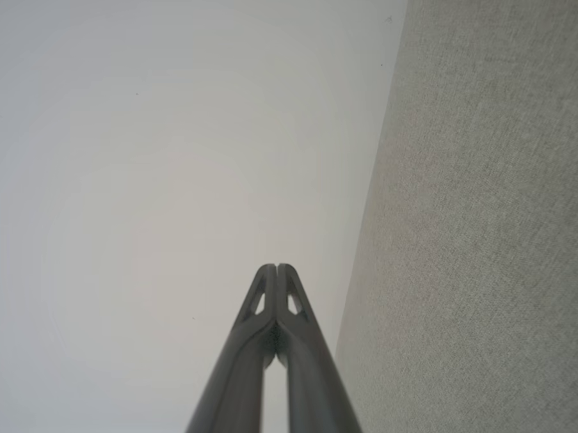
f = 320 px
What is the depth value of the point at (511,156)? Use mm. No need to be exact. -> about 162 mm
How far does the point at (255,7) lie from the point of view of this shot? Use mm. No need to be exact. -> about 514 mm
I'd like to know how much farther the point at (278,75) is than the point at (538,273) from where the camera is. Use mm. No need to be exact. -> about 411 mm
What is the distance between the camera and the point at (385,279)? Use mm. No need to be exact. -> about 297 mm
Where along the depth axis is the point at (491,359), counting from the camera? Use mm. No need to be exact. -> about 168 mm
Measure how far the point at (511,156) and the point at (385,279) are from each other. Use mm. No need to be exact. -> about 163 mm
